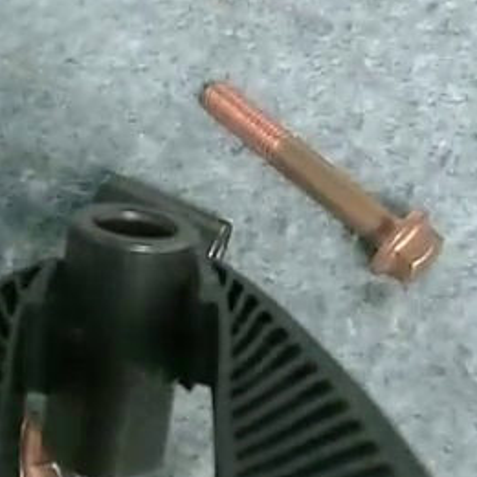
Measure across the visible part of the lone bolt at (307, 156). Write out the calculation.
Actual span ≈ 6.8 cm
Opposite edges: (243, 94), (423, 266)
Span in pixels = √((423 − 243)² + (266 − 94)²) = 249 px
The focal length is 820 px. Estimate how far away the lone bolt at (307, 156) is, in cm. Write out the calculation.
Depth = focal length × actual span ÷ span in pixels = 820 × 6.8 ÷ 249 = 22.4 cm
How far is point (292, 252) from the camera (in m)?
0.211
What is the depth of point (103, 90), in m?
0.237
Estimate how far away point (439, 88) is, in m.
0.232
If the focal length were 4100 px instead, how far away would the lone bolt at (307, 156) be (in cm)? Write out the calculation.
Depth = focal length × actual span ÷ span in pixels = 4100 × 6.8 ÷ 249 = 112.0 cm
